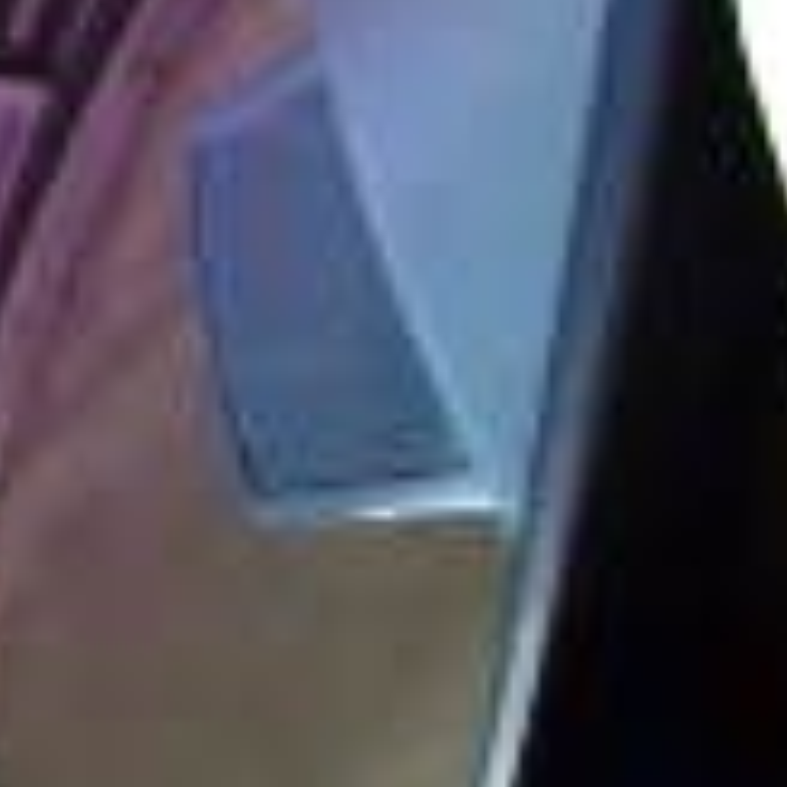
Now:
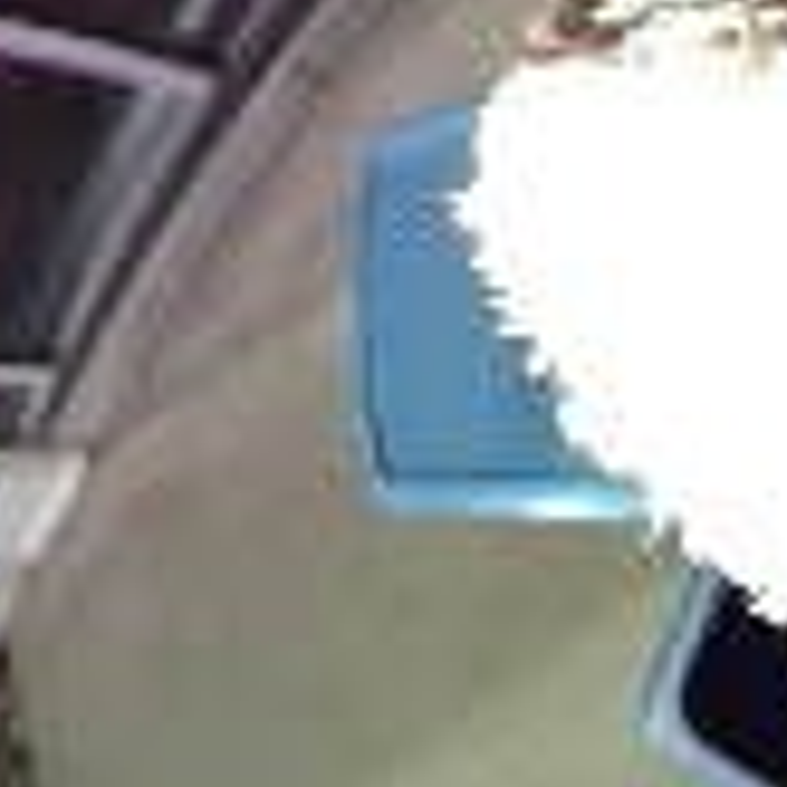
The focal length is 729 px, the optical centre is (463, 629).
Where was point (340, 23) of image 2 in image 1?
[172, 10]
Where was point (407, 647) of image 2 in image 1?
[334, 652]
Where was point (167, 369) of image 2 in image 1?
[51, 396]
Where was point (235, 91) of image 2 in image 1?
[75, 96]
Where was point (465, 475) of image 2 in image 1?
[336, 483]
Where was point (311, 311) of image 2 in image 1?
[181, 317]
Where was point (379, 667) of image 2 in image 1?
[309, 675]
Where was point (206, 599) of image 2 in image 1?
[129, 626]
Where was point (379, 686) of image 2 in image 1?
[312, 694]
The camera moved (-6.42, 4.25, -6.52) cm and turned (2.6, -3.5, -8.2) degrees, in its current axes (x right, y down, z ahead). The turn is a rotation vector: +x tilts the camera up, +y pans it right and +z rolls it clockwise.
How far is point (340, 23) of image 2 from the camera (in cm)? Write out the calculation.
Same point in image 1: (172, 10)
Lens distortion: too large to triangulate
Depth by eye ≈ 122.3 cm
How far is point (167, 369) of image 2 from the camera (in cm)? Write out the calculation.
Same point in image 1: (51, 396)
Lens distortion: too large to triangulate
Depth by eye ≈ 203.3 cm
